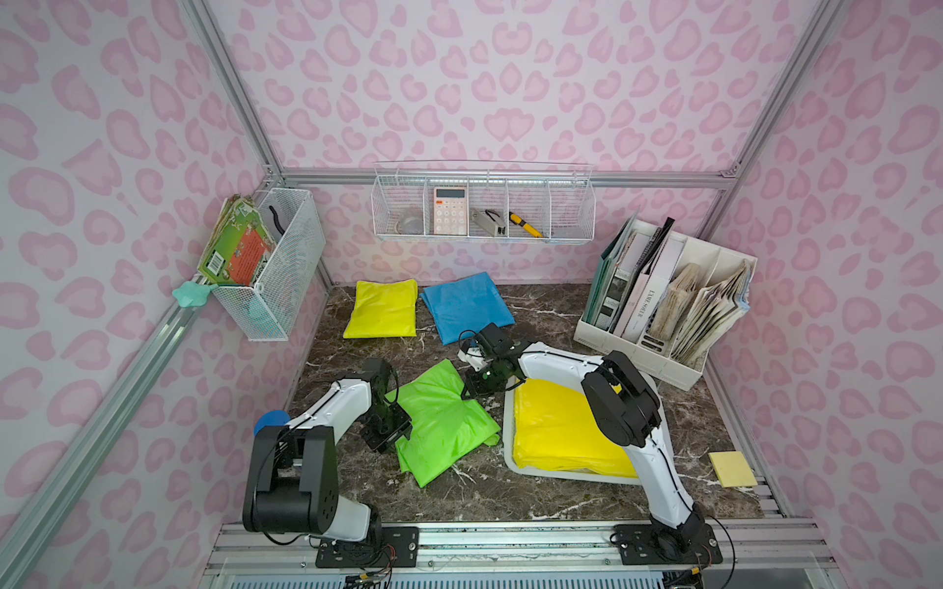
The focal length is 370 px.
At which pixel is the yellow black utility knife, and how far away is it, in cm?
(515, 218), 101.4 cm
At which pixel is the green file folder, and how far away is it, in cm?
(607, 262), 85.8 cm
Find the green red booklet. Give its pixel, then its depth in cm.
(241, 242), 74.8 cm
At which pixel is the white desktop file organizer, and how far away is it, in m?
(658, 297), 0.907 m
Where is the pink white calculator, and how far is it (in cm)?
(450, 201), 96.6 cm
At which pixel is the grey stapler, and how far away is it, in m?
(494, 225), 0.908 m
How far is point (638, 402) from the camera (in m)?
0.585
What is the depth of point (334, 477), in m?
0.478
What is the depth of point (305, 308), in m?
1.155
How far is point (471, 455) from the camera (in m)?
0.871
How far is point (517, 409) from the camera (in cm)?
85.8
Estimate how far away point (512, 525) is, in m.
0.781
